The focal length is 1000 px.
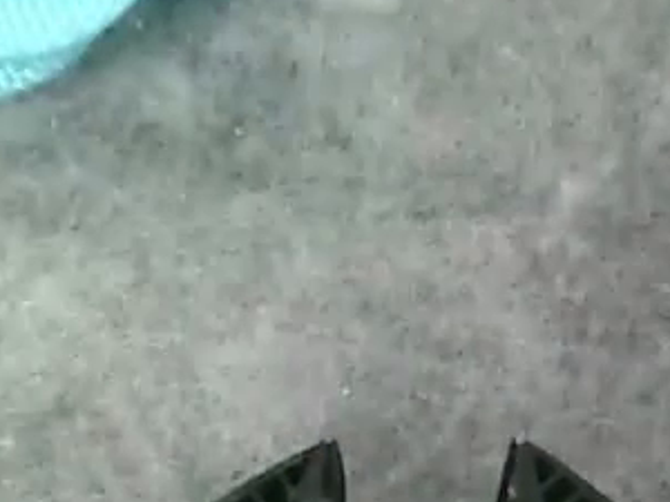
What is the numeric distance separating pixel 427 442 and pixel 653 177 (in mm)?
52

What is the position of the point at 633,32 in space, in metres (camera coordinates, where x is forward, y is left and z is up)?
(0.151, -0.045, 0.033)

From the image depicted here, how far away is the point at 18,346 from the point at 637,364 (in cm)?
8.8

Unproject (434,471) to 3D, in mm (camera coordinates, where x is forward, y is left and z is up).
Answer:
(142, -14, -32)

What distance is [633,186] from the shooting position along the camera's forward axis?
0.486 ft

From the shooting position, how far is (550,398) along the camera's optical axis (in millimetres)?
144

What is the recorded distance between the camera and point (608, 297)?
146mm

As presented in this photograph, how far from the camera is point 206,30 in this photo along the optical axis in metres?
0.15

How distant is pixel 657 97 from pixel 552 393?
4.8 centimetres

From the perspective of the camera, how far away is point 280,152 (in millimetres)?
148

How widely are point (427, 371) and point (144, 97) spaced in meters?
0.06

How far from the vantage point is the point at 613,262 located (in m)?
0.15

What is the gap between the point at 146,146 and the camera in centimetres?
14.8

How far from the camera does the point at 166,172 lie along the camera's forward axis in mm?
147

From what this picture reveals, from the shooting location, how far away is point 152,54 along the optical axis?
15.0 centimetres

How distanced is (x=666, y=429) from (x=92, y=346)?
8.3 cm

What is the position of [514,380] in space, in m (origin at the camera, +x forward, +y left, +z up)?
(0.144, -0.026, -0.019)
